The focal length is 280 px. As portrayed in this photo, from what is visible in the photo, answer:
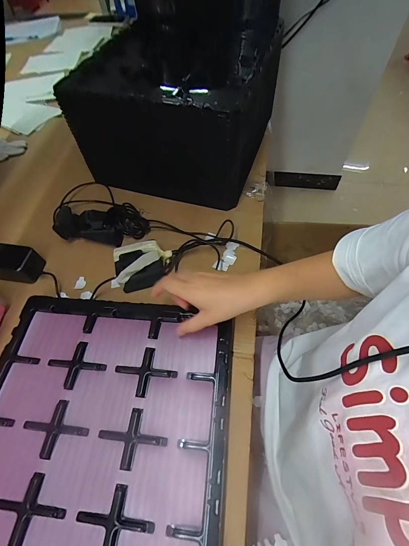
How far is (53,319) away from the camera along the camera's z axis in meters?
0.451

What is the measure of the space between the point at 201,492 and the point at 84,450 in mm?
155

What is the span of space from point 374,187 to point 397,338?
1.609m

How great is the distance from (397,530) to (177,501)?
225mm

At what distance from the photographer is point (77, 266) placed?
0.536 m

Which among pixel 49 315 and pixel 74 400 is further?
pixel 49 315

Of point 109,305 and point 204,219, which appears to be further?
point 204,219

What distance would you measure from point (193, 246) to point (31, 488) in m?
0.401

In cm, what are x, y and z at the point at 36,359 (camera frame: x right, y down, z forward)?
(-25.1, 13.0, 41.9)

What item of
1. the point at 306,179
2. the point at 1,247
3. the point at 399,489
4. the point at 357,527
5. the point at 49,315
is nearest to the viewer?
the point at 399,489

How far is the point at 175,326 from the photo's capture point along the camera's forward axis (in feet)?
1.422

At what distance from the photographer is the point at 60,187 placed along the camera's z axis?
25.89 inches

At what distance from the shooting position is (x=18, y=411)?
38.3cm

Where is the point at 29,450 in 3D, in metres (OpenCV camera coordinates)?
(-0.224, 0.226, 0.357)

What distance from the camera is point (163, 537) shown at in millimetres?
306

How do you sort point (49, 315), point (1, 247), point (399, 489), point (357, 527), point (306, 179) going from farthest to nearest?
point (306, 179) > point (1, 247) > point (49, 315) > point (357, 527) > point (399, 489)

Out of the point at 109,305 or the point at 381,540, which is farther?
the point at 109,305

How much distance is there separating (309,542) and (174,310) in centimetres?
35.1

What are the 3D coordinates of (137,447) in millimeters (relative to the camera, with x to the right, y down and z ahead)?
(-85, 221, 354)

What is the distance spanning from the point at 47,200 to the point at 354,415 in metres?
0.706

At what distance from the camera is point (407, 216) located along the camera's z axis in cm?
29.6

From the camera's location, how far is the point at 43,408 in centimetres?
38.2

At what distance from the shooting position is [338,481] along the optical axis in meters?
0.278
